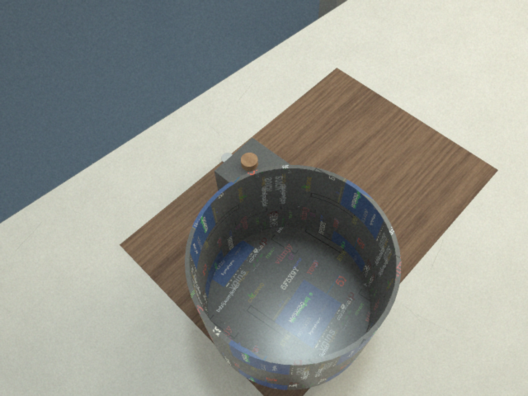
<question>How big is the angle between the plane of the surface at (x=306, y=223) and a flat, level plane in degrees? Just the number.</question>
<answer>89</answer>
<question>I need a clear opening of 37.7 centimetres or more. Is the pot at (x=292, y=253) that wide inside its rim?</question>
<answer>nope</answer>
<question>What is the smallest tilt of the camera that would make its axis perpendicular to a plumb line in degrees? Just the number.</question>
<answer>59</answer>
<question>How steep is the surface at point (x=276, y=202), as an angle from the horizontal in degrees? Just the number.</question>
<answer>90</answer>
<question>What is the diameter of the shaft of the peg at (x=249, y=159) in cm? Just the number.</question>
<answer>2.2</answer>
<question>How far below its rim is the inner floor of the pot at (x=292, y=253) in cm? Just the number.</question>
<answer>13.7</answer>
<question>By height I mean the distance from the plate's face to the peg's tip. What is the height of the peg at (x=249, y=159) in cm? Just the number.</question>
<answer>1.1</answer>
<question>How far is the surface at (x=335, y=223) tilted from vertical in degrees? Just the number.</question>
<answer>0</answer>
